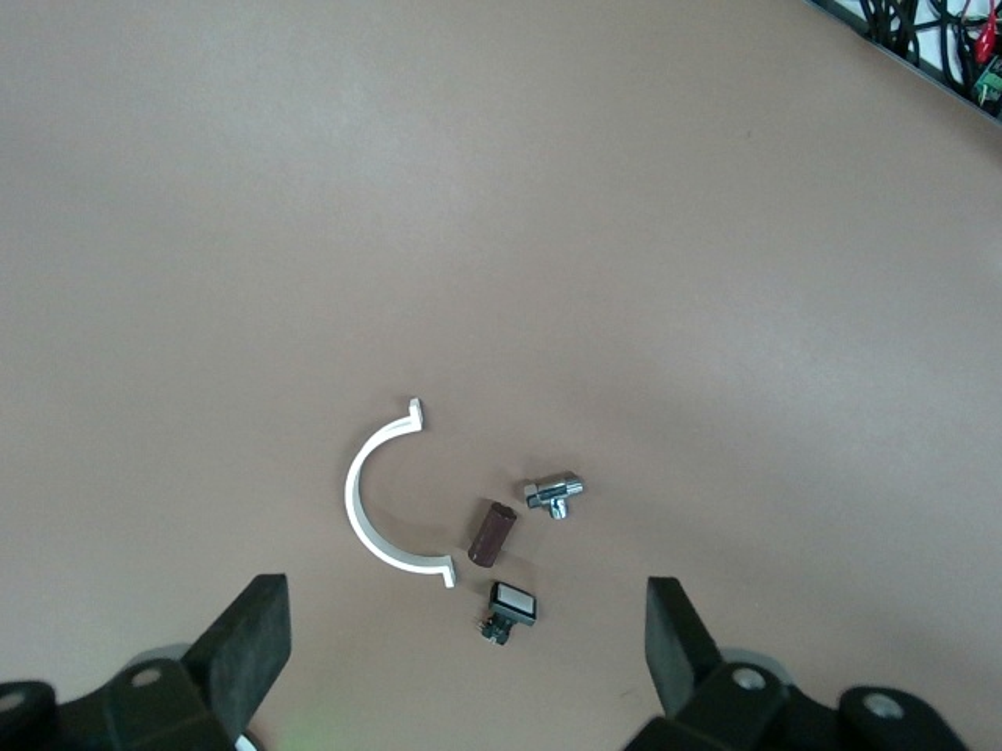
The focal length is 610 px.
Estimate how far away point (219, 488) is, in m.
0.629
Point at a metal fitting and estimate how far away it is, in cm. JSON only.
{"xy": [551, 492], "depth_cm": 60.9}
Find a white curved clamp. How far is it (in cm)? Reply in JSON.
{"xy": [418, 564], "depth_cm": 62.7}
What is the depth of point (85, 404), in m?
0.610
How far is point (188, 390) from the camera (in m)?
0.607
